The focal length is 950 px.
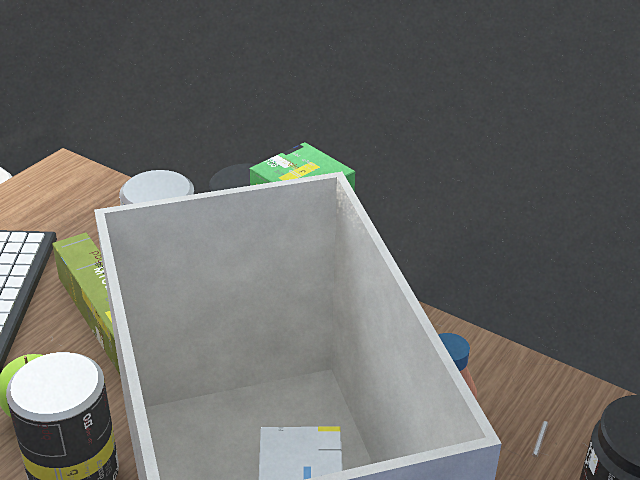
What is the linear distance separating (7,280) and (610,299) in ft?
5.170

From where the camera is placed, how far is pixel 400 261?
2305 millimetres

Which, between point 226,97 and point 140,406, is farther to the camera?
point 226,97

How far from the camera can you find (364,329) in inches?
30.29

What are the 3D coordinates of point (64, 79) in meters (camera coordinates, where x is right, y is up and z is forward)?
(-0.810, 0.509, 3.028)

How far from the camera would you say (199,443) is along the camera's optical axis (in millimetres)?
829

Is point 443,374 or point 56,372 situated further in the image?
point 56,372

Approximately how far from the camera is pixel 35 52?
10.425ft

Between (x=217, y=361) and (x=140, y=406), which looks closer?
(x=140, y=406)

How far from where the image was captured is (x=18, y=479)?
79.9 cm

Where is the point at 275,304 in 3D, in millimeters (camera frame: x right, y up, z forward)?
(-39, -56, 835)

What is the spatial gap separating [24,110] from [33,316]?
6.722ft

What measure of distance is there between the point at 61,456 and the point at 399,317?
0.285 meters

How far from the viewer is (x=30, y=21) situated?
3372 mm

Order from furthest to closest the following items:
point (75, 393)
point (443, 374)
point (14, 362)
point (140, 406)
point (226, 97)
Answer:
1. point (226, 97)
2. point (14, 362)
3. point (75, 393)
4. point (443, 374)
5. point (140, 406)

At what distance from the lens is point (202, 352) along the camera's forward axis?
843mm

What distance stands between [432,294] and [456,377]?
5.327ft

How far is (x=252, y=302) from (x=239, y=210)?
99 millimetres

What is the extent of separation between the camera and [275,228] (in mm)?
786

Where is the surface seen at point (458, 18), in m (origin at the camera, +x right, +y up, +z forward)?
(0.500, 0.799, 3.443)

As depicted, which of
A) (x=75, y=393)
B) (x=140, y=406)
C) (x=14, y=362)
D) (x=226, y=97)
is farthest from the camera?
(x=226, y=97)

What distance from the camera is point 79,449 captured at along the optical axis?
0.738m

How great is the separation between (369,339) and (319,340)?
12.4 cm
